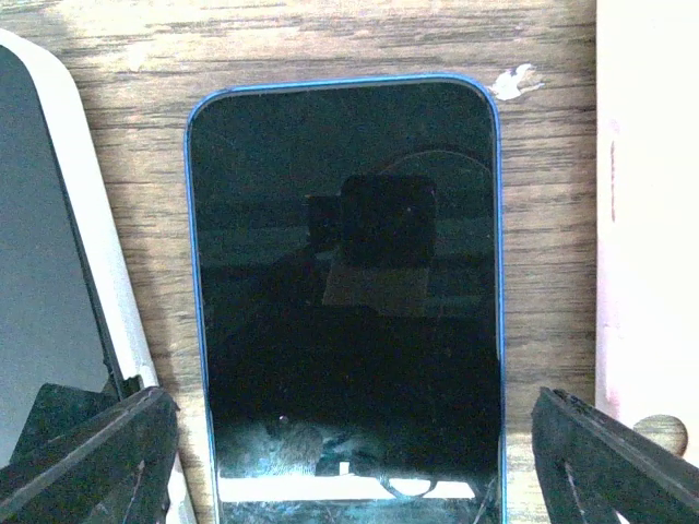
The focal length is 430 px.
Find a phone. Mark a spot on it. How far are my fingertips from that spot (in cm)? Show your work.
Where the fingertips would meet: at (354, 415), depth ≈ 9.5 cm
Phone: at (345, 212), depth ≈ 9.8 cm
Ahead = object depth - fingertip depth = 9.8 - 9.5 = 0.3 cm
Right of the fingertips ≈ -0.2 cm
Down from the fingertips ≈ -4.6 cm
Distance = √(ahead² + right² + down²) = √(0.3² + (-0.2)² + (-4.6)²) = 4.6 cm
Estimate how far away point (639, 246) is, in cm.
10.0
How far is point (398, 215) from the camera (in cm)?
9.7
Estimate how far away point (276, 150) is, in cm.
9.7
